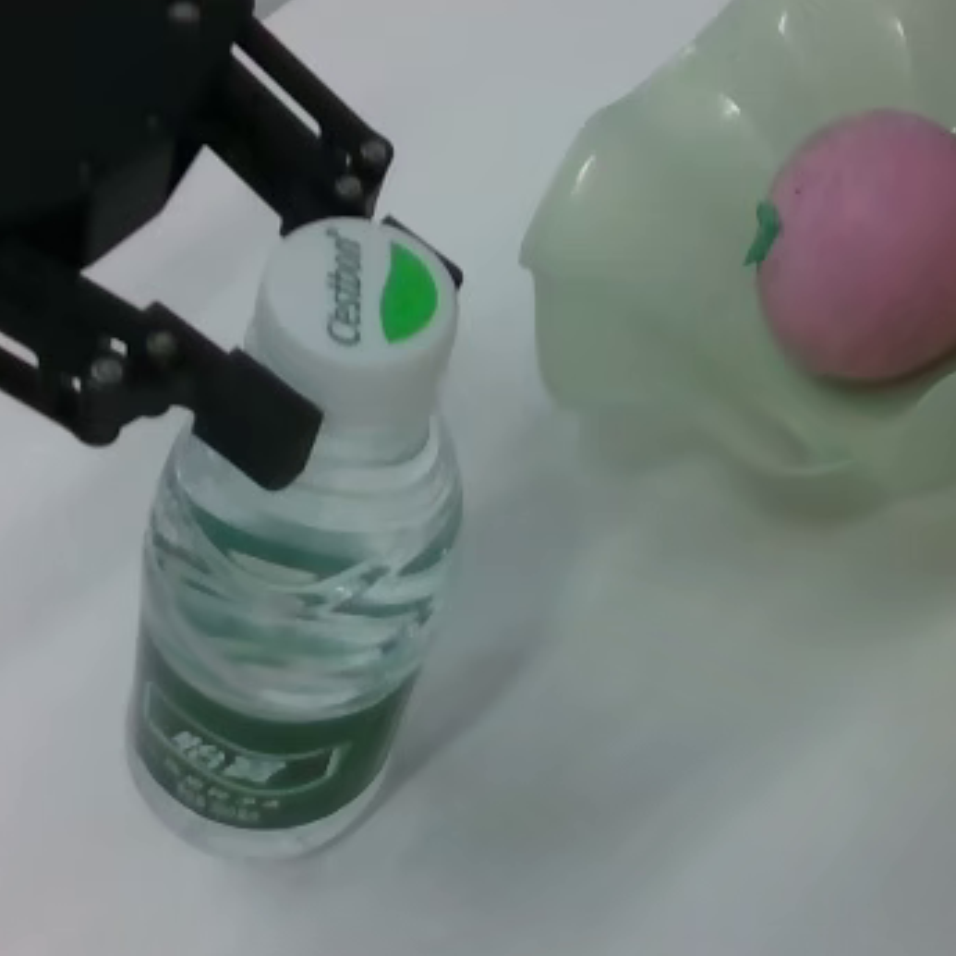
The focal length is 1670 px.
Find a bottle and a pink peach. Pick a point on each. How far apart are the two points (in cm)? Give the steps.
Bottle: pixel (289, 644), depth ≈ 31.5 cm
Pink peach: pixel (885, 242), depth ≈ 39.1 cm
Difference across the image ≈ 15.1 cm
Depth difference = 39.1 - 31.5 = 7.6 cm
Straight-line distance = sqrt(difference across the image^2 + depth difference^2) = sqrt(15.1^2 + 7.6^2) = 16.9 cm
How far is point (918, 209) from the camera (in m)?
0.392
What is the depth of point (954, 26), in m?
0.478
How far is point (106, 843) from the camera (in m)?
0.433
